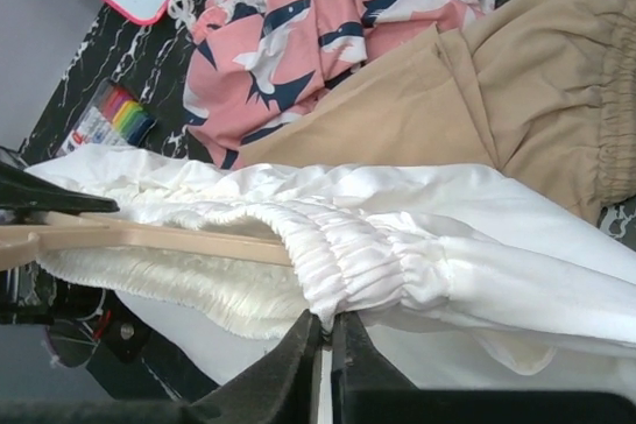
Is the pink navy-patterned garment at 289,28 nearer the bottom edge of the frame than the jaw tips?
No.
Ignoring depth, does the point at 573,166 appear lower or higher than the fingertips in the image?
In the image, the point at 573,166 appears higher than the fingertips.
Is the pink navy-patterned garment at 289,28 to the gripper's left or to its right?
Left, as far as I can tell.
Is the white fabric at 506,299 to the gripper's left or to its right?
Right, as far as I can tell.
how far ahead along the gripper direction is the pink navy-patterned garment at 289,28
Roughly 0.401 m ahead of the tips.
